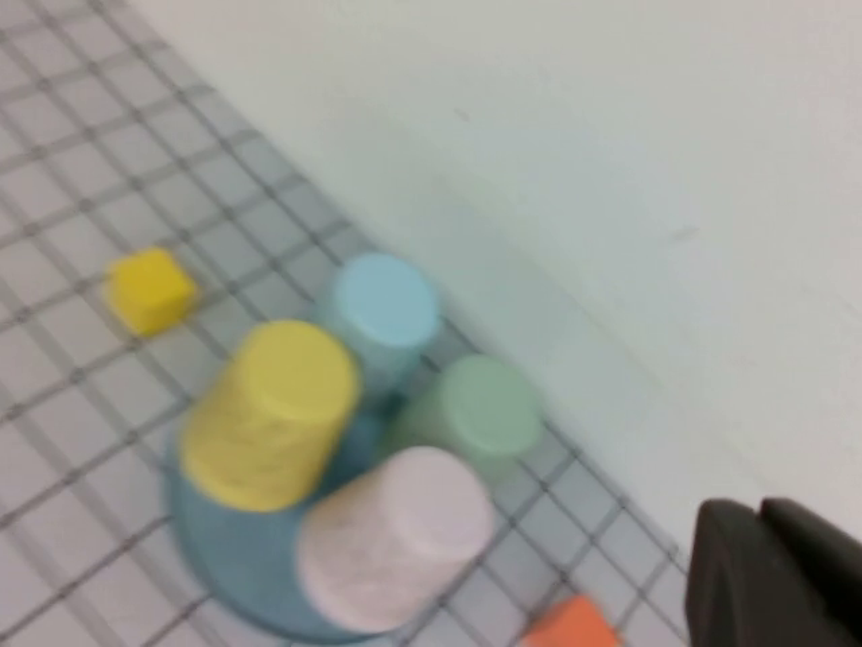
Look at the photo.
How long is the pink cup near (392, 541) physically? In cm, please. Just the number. 11.0
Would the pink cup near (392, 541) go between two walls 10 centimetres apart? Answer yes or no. Yes.
